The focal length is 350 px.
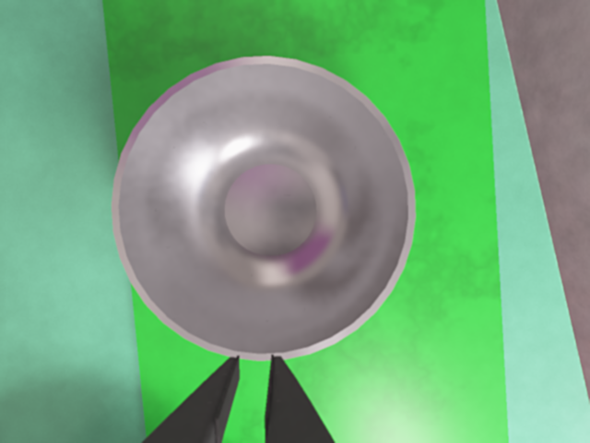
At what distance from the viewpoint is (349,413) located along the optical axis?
0.652 ft

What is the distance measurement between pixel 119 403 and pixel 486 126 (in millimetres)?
259

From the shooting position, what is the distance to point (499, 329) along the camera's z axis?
0.197 m

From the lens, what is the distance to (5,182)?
0.194m

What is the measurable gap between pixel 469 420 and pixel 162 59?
265mm

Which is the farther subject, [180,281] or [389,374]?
[389,374]

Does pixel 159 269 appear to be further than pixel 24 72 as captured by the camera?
No

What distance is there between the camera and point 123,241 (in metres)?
0.147

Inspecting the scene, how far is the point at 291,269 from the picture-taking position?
0.622ft

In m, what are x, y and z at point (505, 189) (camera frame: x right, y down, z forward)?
(0.118, -0.018, 0.196)

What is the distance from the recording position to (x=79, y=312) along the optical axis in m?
0.198

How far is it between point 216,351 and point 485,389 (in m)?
0.156

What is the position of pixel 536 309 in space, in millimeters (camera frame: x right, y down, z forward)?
(138, 50, 199)

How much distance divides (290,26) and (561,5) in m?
0.615

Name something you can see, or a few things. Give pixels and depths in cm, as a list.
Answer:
- bowl [263, 208]: 18.9 cm

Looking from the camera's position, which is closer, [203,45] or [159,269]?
[159,269]

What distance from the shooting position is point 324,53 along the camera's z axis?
0.623 feet

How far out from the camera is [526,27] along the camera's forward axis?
63.9 cm
